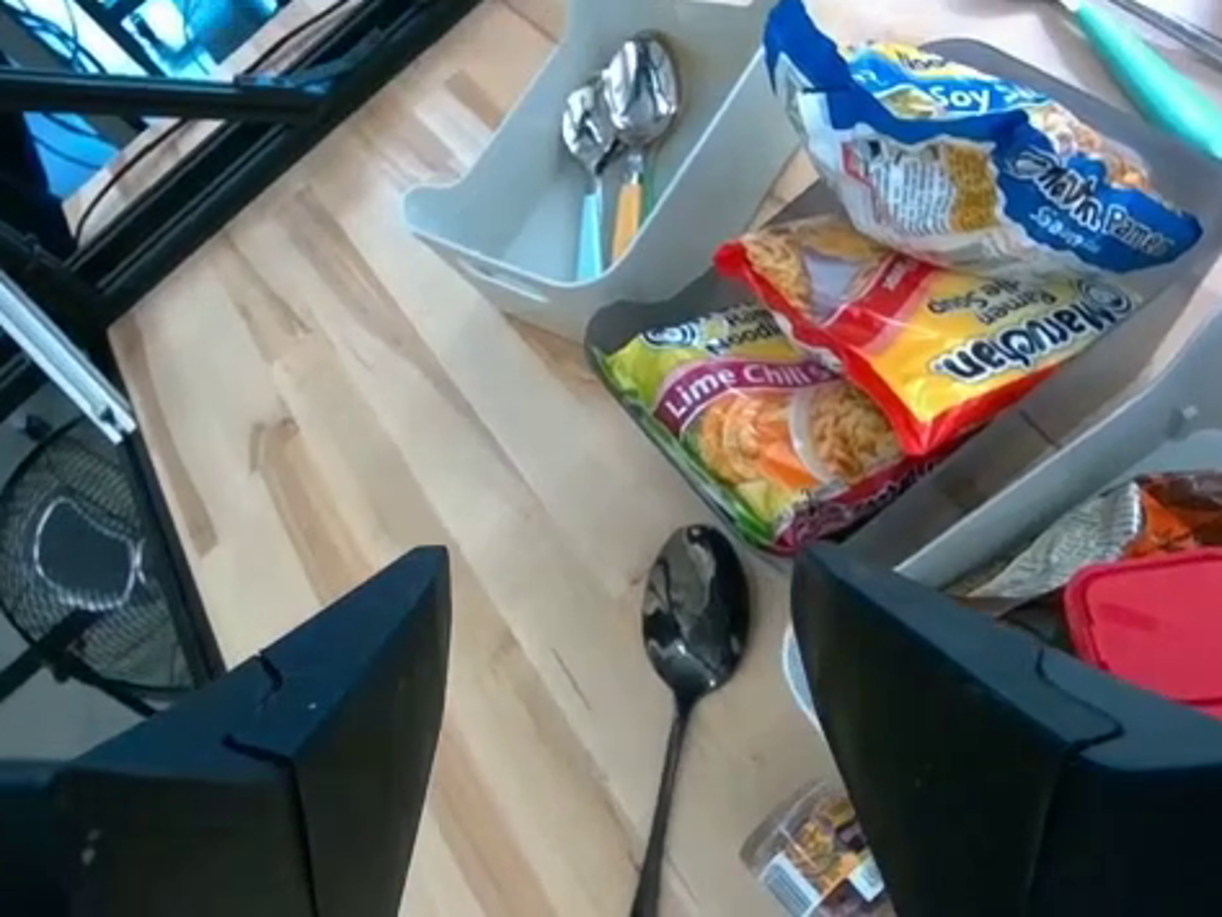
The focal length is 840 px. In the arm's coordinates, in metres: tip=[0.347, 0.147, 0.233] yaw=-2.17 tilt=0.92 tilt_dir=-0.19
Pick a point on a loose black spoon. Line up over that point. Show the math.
Loose black spoon: at (691, 621)
Spot straight below the gripper: (890, 763)
Error right in the image ≈ -0.063 m
Error up in the image ≈ 0.054 m
Image right, in the arm's axes = (cos(yaw), sin(yaw)) = (cos(-2.17), sin(-2.17)) = (-0.564, -0.826)
Image up, in the arm's axes = (-sin(yaw), cos(yaw)) = (0.826, -0.564)
Move = error right · image right + error up · image up = -0.063 · (-0.564, -0.826) + 0.054 · (0.826, -0.564) = (0.080, 0.022) m
Target = tip + move = (0.347, 0.147) + (0.080, 0.022) = (0.427, 0.169) m
Distance to move = √(0.080² + 0.022²) = 0.083 m
Lined up already (within 0.02 m)? 0.083 ≥ 0.02, so no
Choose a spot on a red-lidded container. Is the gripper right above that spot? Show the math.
Red-lidded container: at (1189, 628)
Spot straight below the gripper: (890, 763)
Error right in the image ≈ 0.088 m
Error up in the image ≈ 0.022 m
Image right, in the arm's axes = (cos(yaw), sin(yaw)) = (cos(-2.17), sin(-2.17)) = (-0.564, -0.826)
Image up, in the arm's axes = (-sin(yaw), cos(yaw)) = (0.826, -0.564)
Move = error right · image right + error up · image up = 0.088 · (-0.564, -0.826) + 0.022 · (0.826, -0.564) = (-0.031, -0.085) m
Target = tip + move = (0.347, 0.147) + (-0.031, -0.085) = (0.316, 0.062) m
Distance to move = √((-0.031)² + (-0.085)²) = 0.090 m
Lined up (within 0.02 m)? 0.090 ≥ 0.02, so no
